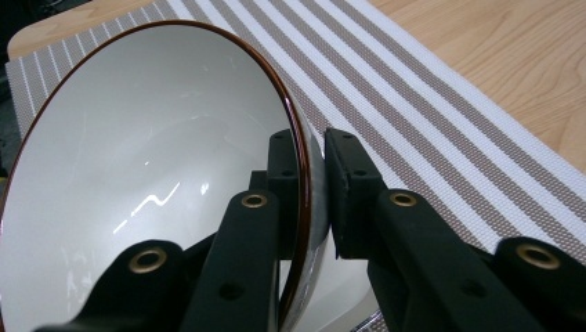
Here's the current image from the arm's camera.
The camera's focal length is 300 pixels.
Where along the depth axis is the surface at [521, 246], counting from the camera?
Estimated at 6.2cm.
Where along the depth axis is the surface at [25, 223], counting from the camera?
Estimated at 13.3cm.
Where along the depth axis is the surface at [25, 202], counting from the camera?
Estimated at 13.4cm.
